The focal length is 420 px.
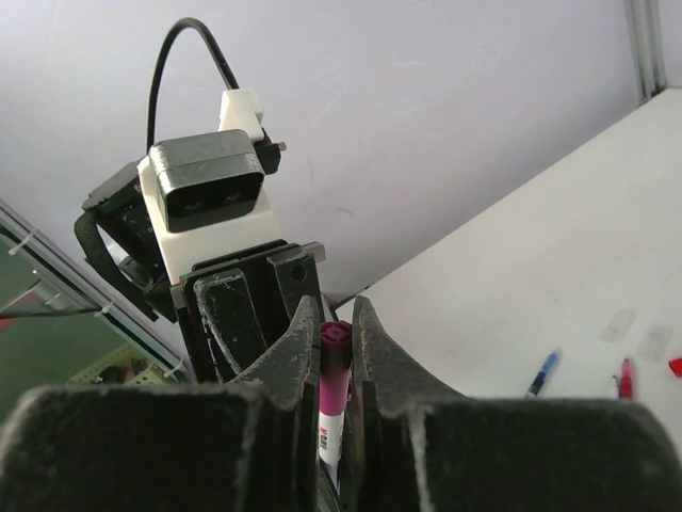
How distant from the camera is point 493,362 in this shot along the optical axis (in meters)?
0.499

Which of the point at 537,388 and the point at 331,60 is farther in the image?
the point at 331,60

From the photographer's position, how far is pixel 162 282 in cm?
27.8

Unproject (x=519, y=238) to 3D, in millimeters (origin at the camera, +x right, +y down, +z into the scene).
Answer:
(267, -27, 632)

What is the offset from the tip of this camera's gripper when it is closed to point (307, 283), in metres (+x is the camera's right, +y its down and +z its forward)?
(-0.016, -0.004, 0.051)

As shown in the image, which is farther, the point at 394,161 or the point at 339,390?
the point at 394,161

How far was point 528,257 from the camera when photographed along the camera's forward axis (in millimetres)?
593

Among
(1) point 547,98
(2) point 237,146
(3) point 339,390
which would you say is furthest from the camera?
(1) point 547,98

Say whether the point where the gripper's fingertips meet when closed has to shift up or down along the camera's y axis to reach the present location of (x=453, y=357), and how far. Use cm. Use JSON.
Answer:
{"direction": "down", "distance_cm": 11.4}

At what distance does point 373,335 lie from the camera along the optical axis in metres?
0.106

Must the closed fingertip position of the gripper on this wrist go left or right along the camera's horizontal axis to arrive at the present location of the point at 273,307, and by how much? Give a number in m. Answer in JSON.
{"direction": "left", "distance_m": 0.033}

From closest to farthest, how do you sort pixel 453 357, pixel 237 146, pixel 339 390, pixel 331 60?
pixel 339 390, pixel 237 146, pixel 453 357, pixel 331 60

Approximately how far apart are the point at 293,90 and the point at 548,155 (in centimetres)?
49.7

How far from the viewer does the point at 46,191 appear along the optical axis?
23.68 inches

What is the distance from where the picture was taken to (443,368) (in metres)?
0.529

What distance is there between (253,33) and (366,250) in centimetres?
40.2

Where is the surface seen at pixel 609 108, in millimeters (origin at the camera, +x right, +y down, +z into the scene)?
(499, -278, 776)

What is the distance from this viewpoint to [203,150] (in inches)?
6.54

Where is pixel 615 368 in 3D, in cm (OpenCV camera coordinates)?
(27.7, 11.5, 42.1)

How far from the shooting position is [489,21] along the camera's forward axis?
65.5 cm

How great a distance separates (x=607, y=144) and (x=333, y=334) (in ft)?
2.445

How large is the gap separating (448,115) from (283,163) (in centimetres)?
29.1

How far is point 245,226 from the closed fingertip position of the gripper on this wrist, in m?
0.079

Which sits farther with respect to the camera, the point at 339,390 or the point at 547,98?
the point at 547,98

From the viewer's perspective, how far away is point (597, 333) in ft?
1.504

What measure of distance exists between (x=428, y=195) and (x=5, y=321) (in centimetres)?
72.6

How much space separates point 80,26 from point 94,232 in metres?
0.445
